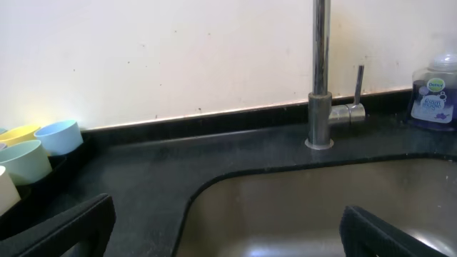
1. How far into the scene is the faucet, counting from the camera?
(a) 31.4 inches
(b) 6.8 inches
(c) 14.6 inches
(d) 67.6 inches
c
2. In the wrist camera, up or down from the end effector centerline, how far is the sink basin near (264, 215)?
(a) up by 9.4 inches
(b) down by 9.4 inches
b
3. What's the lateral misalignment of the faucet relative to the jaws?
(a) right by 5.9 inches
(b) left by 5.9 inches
a
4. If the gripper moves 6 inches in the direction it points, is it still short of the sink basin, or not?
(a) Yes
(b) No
a
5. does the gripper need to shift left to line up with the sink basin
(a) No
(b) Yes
a
